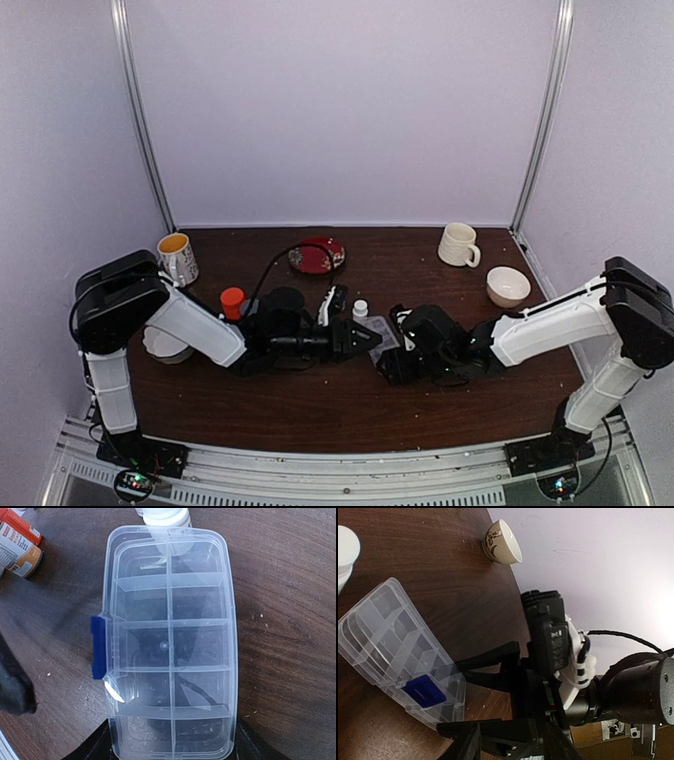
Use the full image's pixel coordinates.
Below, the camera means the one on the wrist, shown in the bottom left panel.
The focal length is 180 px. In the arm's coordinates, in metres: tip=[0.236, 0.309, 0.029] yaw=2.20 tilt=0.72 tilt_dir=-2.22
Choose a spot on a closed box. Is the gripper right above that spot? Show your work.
Closed box: pixel (170, 644)
Spot straight below the gripper: (173, 728)
Offset right in the picture ≈ 0.000 m
Offset up in the picture ≈ 0.049 m
Picture right, in the arm's axes = (cos(yaw), sin(yaw)) = (cos(2.20), sin(2.20)) = (-0.589, 0.808)
Picture up, in the arm's axes = (-sin(yaw), cos(yaw)) = (-0.808, -0.589)
Move = offset right × picture right + offset up × picture up = 0.000 × (-0.589, 0.808) + 0.049 × (-0.808, -0.589) = (-0.040, -0.029) m
Goal = tip + move = (0.236, 0.309) + (-0.040, -0.029) = (0.196, 0.280) m
Distance to move = √((-0.040)² + (-0.029)²) = 0.049 m
Lined up (within 0.02 m)? 0.049 ≥ 0.02, so no
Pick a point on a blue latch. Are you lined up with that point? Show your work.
Blue latch: pixel (98, 647)
Spot straight below the gripper: (173, 728)
Offset right in the picture ≈ -0.031 m
Offset up in the picture ≈ 0.044 m
Picture right, in the arm's axes = (cos(yaw), sin(yaw)) = (cos(2.20), sin(2.20)) = (-0.589, 0.808)
Picture up, in the arm's axes = (-sin(yaw), cos(yaw)) = (-0.808, -0.589)
Move = offset right × picture right + offset up × picture up = -0.031 × (-0.589, 0.808) + 0.044 × (-0.808, -0.589) = (-0.017, -0.051) m
Goal = tip + move = (0.236, 0.309) + (-0.017, -0.051) = (0.219, 0.258) m
Distance to move = √((-0.017)² + (-0.051)²) = 0.054 m
Lined up (within 0.02 m)? 0.054 ≥ 0.02, so no
